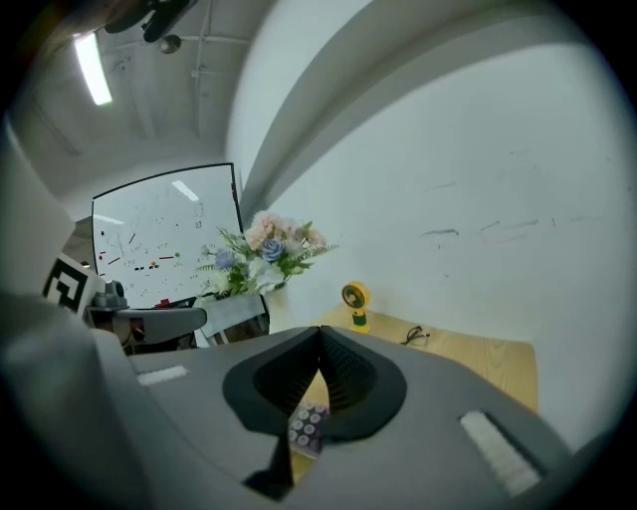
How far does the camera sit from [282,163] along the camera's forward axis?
28.50 inches

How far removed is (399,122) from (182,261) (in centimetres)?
120.4

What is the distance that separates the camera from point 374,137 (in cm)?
32.3

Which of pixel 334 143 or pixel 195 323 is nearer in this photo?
pixel 195 323

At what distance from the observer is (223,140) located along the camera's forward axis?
1838mm

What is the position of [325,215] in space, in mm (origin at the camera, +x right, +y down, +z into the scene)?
(22, -135, 551)

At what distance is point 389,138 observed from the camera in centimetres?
29.4

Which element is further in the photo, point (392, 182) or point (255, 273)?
point (392, 182)

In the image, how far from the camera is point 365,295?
1.140 feet

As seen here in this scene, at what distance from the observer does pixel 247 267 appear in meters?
0.240

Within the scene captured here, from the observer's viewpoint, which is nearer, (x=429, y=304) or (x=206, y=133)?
(x=429, y=304)

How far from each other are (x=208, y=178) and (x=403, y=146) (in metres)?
1.119

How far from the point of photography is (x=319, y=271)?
0.670m

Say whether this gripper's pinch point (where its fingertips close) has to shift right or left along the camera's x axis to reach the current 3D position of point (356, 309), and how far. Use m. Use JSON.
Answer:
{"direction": "right", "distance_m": 0.103}

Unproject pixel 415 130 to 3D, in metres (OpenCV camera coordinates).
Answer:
(0.209, -0.264, 0.241)

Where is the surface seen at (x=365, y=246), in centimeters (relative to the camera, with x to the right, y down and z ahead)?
(13.7, -1.5, 43.7)

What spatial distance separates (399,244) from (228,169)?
1.141 meters

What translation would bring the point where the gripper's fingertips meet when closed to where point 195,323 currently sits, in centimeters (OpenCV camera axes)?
(-14.7, 3.6, 3.7)

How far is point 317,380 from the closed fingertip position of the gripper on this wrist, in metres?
0.251

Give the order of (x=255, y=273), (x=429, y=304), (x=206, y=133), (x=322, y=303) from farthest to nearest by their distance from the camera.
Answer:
(x=206, y=133), (x=322, y=303), (x=429, y=304), (x=255, y=273)

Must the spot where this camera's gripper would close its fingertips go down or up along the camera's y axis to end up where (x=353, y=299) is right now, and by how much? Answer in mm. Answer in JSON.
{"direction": "down", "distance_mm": 68}

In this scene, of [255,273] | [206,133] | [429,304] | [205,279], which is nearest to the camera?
[255,273]

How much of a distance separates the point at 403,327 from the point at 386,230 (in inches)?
10.33

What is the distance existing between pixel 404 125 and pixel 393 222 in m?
0.237

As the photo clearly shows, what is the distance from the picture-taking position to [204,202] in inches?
31.90

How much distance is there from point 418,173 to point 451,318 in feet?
1.104

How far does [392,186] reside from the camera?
327mm
